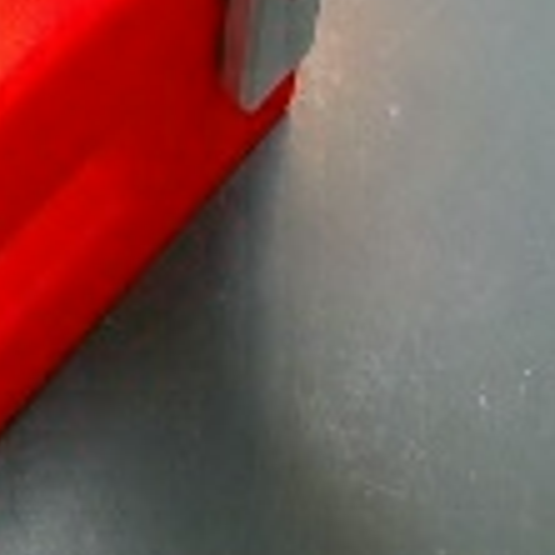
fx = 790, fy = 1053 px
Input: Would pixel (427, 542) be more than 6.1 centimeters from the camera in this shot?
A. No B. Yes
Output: B.
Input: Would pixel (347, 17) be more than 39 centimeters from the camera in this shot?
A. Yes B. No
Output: B.
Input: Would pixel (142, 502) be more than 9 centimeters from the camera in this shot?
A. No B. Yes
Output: B.
